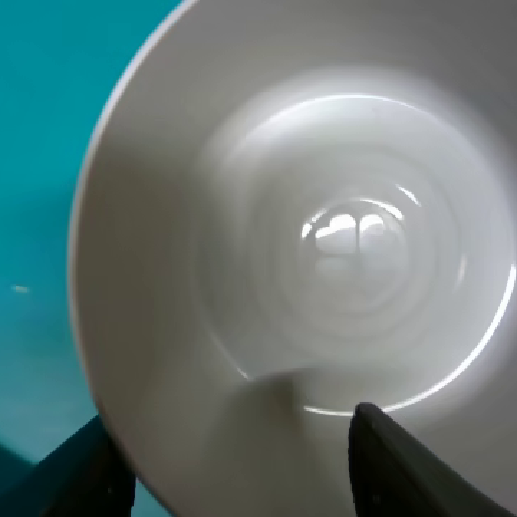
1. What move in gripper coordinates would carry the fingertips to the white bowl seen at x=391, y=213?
right by 3.6 cm / up by 3.4 cm / forward by 3.6 cm
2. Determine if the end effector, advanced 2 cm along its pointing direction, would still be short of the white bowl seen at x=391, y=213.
yes
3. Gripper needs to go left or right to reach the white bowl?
right
